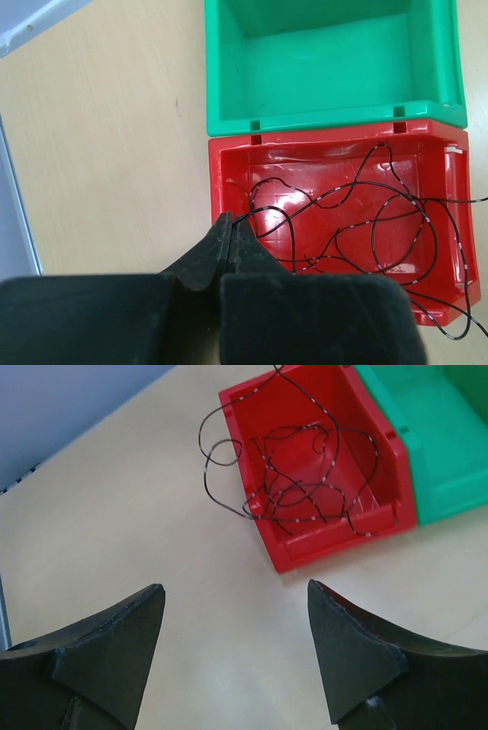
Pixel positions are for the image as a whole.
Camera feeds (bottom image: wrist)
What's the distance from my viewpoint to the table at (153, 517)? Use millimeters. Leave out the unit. 365
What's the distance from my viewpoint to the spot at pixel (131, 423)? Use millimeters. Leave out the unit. 453
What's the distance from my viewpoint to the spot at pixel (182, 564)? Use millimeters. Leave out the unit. 327
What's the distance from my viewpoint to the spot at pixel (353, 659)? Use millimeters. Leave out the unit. 85
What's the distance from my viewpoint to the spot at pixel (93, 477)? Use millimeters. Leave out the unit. 428
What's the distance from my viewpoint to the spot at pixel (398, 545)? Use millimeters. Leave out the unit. 266
